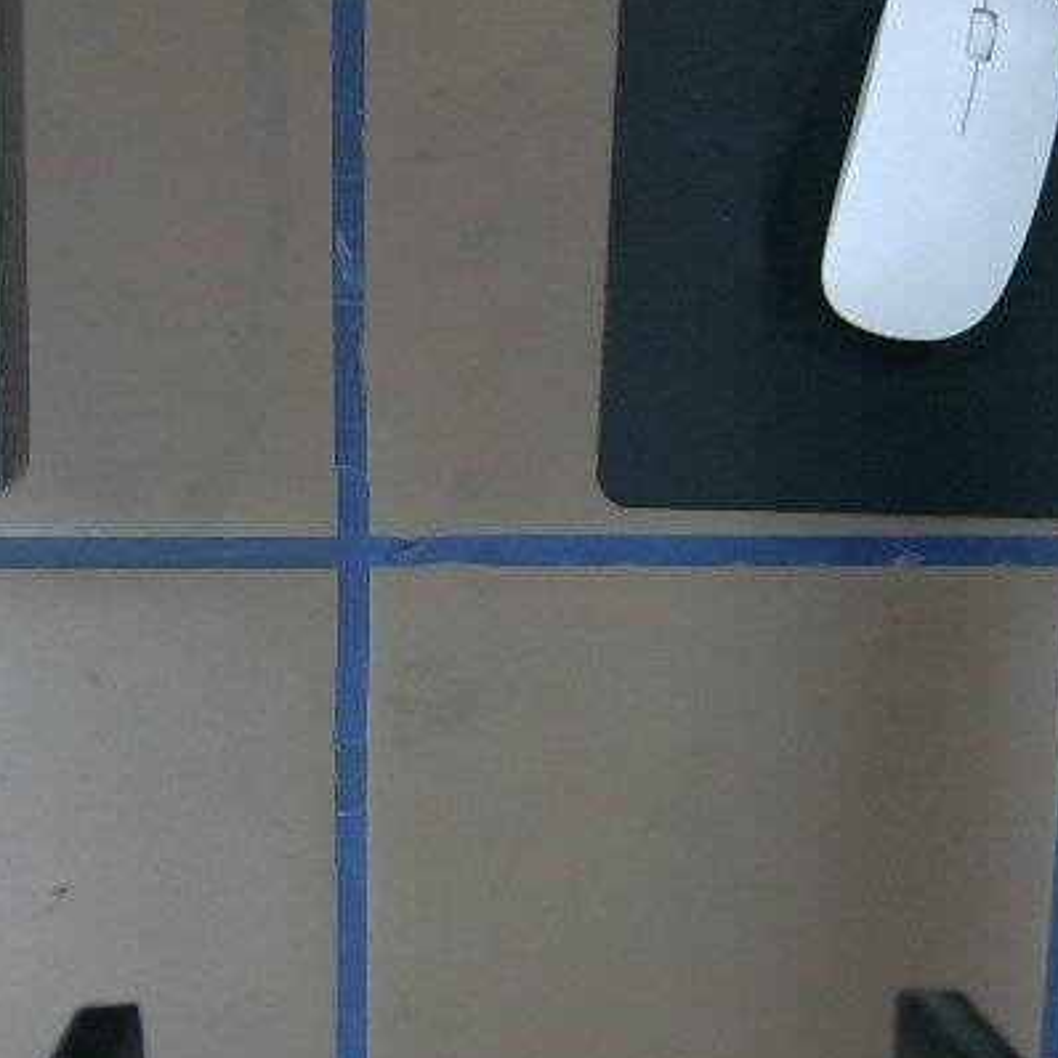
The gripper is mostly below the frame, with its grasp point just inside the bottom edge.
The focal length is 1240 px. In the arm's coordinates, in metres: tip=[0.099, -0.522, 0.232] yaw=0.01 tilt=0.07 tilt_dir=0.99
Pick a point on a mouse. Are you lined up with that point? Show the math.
Mouse: at (955, 123)
Where the gripper would land: (432, 721)
Offset right in the picture ≈ 0.155 m
Offset up in the picture ≈ 0.177 m
Picture right, in the arm's axes = (cos(yaw), sin(yaw)) = (cos(0.01), sin(0.01)) = (1.000, 0.010)
Picture up, in the arm's axes = (-sin(yaw), cos(yaw)) = (-0.010, 1.000)
Move = offset right × picture right + offset up × picture up = 0.155 × (1.000, 0.010) + 0.177 × (-0.010, 1.000) = (0.153, 0.179) m
Goal = tip + move = (0.099, -0.522) + (0.153, 0.179) = (0.252, -0.343) m
Length of the move = √(0.153² + 0.179²) = 0.235 m
Lined up (within 0.02 m)? 0.235 ≥ 0.02, so no
